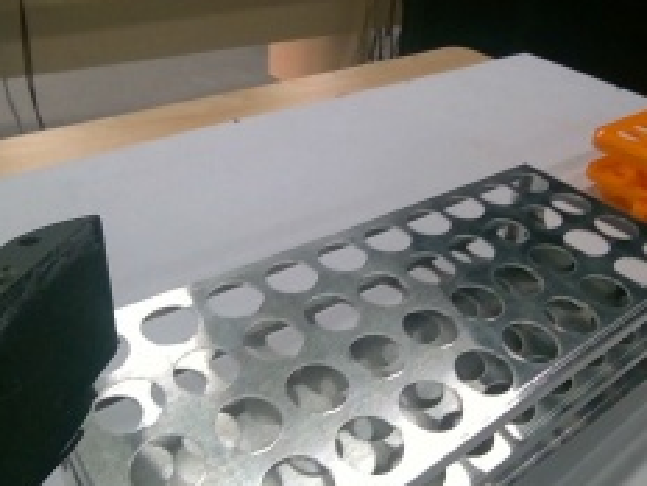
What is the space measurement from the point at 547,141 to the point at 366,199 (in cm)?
19.9

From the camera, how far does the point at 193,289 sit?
0.214 metres

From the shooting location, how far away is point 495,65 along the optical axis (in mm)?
666

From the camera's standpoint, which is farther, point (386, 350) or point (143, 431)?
point (386, 350)

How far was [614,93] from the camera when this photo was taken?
2.015 feet

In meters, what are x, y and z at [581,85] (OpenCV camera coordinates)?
(0.275, -0.168, 0.630)

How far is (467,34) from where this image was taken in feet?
5.011

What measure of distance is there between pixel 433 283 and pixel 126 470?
0.395ft

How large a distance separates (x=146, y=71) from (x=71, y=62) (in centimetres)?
93.8

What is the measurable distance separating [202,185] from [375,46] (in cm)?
162.2

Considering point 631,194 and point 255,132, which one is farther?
point 255,132

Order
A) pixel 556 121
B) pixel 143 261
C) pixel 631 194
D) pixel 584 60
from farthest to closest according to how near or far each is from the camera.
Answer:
pixel 584 60 → pixel 556 121 → pixel 631 194 → pixel 143 261

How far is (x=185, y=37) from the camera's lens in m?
1.672

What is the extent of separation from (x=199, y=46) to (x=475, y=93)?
4.243 feet

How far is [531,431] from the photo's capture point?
0.679ft

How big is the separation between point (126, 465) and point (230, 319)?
0.190 ft

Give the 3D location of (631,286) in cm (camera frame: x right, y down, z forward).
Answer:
(11.8, 1.7, 22.8)

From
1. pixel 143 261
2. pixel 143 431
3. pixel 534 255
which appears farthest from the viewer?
pixel 143 261

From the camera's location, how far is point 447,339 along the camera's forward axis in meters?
0.199

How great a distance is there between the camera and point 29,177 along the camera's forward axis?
0.416m

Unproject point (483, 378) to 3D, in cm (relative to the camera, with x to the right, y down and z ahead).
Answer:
(5.0, 4.2, 18.8)

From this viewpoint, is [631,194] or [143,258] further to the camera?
[631,194]

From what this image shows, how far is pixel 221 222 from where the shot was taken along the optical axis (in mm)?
383
